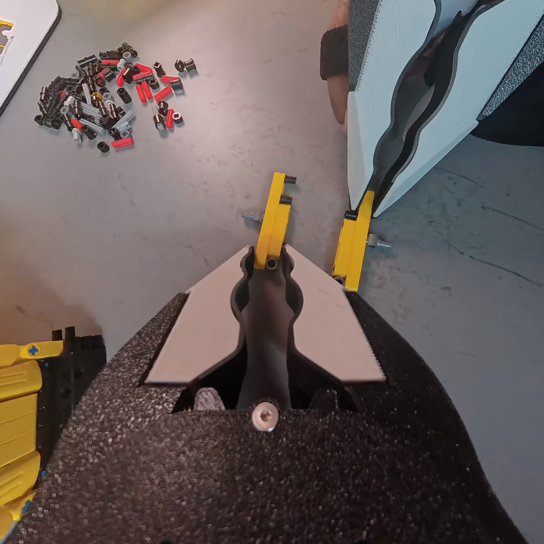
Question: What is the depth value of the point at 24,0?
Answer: ~226 mm

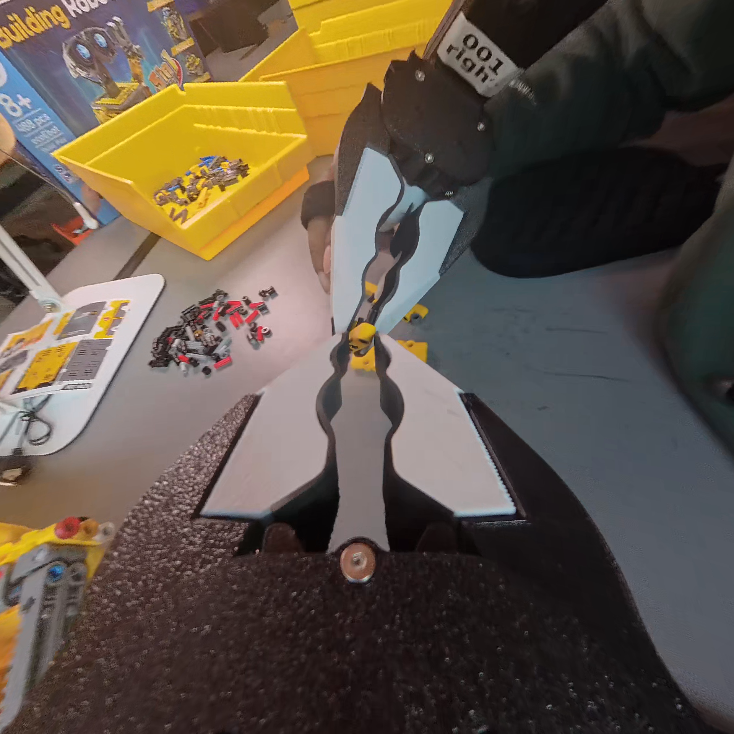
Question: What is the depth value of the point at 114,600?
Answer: ~50 mm

